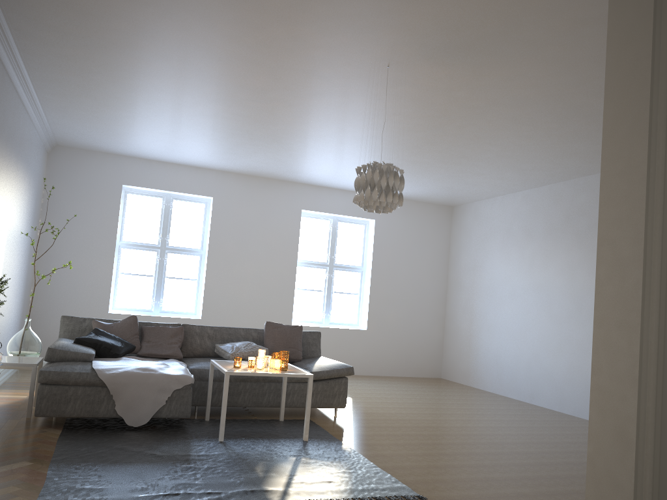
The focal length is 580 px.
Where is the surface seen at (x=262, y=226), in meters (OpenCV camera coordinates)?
(-1.03, -0.47, 8.35)

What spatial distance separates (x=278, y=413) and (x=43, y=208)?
429 cm

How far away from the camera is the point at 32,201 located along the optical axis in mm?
6623

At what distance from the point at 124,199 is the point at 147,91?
313 centimetres

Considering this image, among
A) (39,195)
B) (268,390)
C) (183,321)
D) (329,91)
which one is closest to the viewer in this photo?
(329,91)

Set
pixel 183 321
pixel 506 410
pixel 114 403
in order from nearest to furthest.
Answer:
pixel 114 403 → pixel 506 410 → pixel 183 321

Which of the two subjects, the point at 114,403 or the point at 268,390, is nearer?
the point at 114,403

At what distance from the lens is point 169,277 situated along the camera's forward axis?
8096 mm

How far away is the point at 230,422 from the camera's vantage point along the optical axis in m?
4.81

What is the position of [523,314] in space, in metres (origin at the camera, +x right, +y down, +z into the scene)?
(2.50, 0.72, 7.59)

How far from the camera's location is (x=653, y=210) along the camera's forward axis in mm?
1388

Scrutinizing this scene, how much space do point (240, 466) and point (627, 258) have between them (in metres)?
2.84

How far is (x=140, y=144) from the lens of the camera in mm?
7008

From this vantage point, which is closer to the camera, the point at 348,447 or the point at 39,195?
the point at 348,447

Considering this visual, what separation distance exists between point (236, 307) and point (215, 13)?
16.8 feet

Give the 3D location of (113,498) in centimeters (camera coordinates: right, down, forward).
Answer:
(-109, 119, 287)

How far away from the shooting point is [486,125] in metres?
5.29

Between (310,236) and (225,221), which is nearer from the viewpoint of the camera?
(225,221)

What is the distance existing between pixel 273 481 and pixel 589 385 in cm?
445

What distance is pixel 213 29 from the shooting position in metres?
3.80

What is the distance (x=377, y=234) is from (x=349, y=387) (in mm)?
2624

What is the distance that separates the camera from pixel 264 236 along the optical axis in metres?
8.36

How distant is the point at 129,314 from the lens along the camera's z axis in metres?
7.66
